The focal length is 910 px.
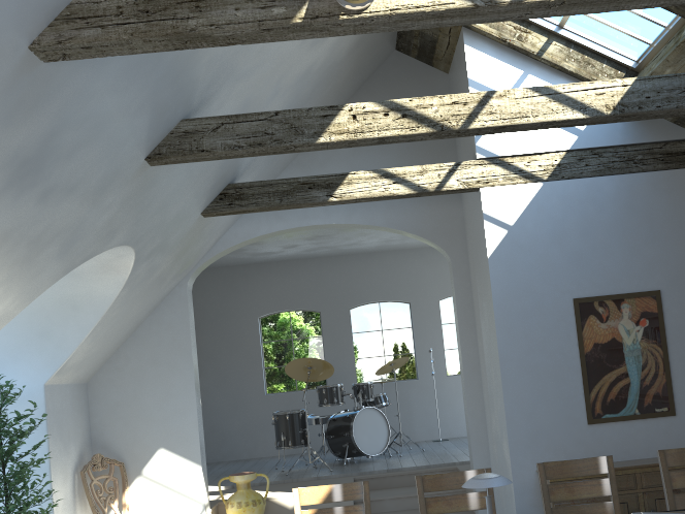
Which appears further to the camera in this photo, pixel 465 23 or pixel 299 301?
pixel 299 301

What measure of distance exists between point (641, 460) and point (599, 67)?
3.27 m

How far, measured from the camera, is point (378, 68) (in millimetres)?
9126

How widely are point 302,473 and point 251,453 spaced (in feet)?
9.82

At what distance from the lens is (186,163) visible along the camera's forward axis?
6.46 meters

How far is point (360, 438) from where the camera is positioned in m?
11.4

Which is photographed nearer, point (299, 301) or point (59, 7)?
point (59, 7)

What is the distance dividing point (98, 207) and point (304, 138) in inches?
52.7

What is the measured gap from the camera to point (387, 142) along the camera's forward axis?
589cm

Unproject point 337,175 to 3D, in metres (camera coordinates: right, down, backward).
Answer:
(-0.04, -0.68, -7.73)

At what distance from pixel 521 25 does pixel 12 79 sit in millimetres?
4954

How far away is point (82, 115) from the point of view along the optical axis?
4.62m

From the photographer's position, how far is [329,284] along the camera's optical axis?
1406 cm

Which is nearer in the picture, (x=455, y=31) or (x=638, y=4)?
(x=638, y=4)

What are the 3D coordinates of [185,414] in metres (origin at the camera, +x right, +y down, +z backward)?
(-1.50, 1.50, -8.75)

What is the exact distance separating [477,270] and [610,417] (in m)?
1.80

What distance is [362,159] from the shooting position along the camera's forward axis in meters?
9.02

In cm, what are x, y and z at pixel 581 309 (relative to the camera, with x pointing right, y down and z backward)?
(199, 43, -752)

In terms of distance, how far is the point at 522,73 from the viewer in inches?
307

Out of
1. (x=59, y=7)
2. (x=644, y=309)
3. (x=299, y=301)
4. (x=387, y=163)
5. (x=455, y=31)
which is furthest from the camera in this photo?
(x=299, y=301)

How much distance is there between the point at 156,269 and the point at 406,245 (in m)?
6.31

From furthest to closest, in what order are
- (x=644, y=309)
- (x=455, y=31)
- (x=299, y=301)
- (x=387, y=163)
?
(x=299, y=301) → (x=387, y=163) → (x=455, y=31) → (x=644, y=309)

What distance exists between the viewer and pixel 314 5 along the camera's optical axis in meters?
3.78
